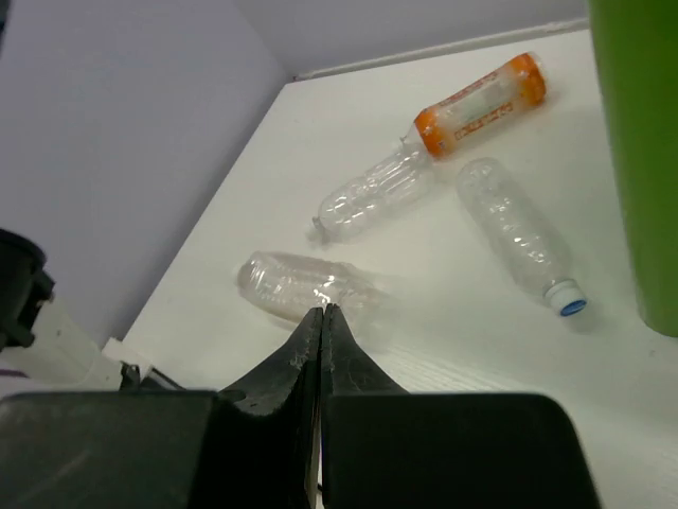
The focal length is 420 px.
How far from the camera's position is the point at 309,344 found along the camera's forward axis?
0.104 meters

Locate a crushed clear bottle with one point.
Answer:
[302, 284]

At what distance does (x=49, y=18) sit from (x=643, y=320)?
920 mm

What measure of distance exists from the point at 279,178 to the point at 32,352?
0.524 metres

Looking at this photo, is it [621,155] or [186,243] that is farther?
[186,243]

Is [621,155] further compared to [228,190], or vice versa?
[228,190]

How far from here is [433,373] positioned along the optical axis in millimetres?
452

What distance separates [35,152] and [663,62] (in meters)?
0.835

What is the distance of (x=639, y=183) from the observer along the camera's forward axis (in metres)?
0.218

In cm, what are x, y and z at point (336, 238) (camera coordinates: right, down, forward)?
(-0.7, -3.0, 63.8)

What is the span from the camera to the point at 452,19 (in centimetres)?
73.6

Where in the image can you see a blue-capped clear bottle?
(517, 232)

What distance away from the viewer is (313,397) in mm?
76

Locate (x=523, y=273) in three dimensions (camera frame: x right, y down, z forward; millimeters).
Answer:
(182, 15, 415)

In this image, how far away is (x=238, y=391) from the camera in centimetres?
7.6

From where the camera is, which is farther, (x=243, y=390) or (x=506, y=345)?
(x=506, y=345)

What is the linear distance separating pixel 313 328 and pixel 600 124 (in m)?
0.535

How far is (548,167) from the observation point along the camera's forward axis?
1.672 ft

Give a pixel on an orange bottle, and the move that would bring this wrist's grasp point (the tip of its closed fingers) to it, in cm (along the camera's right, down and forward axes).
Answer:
(482, 103), offset (19.5, -22.6, 41.0)

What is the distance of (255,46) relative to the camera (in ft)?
3.159
